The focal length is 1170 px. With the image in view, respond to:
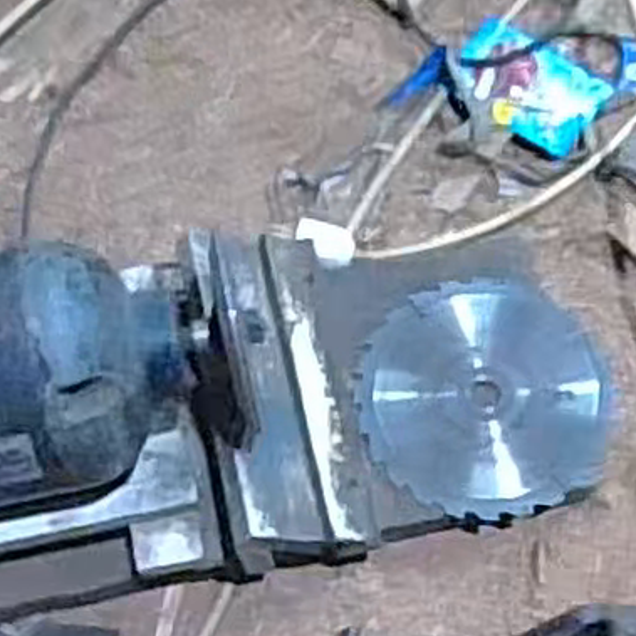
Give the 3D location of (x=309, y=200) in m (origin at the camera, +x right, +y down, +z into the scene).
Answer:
(-0.006, -0.086, 0.904)

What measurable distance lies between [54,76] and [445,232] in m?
0.335

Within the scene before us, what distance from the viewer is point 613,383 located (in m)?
0.816

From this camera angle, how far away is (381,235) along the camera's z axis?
0.882m

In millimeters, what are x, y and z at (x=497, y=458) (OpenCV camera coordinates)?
(121, 95, 781)

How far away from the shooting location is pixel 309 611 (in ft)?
2.510

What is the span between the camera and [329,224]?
0.875 m

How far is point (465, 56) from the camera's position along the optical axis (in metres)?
0.942

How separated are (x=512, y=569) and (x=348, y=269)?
0.242 meters

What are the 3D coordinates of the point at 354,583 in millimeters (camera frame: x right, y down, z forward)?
(25, 179, 776)

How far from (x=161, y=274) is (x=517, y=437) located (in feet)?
0.873

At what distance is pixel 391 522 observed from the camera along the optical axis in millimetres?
747

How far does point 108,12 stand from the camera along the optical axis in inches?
38.90

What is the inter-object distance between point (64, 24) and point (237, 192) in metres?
0.209

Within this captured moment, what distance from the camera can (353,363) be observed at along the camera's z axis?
0.801m

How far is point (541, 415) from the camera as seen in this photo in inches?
31.10
